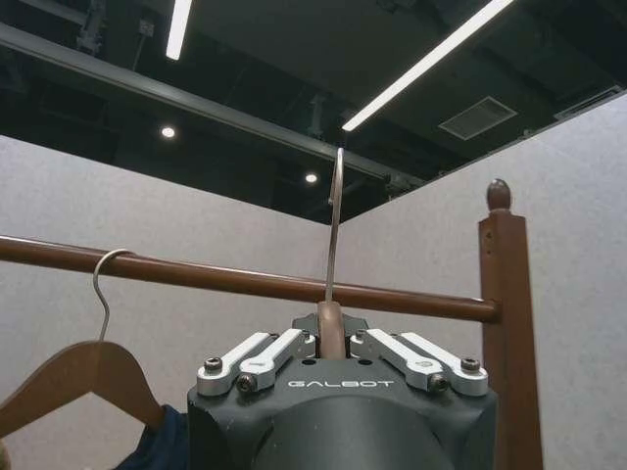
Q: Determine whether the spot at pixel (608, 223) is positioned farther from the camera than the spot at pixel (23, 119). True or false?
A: False
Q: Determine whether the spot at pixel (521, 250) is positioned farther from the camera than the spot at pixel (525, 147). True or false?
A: False
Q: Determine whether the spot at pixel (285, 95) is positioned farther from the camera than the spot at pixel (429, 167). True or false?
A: False
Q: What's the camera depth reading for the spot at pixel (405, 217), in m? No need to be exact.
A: Approx. 2.0 meters
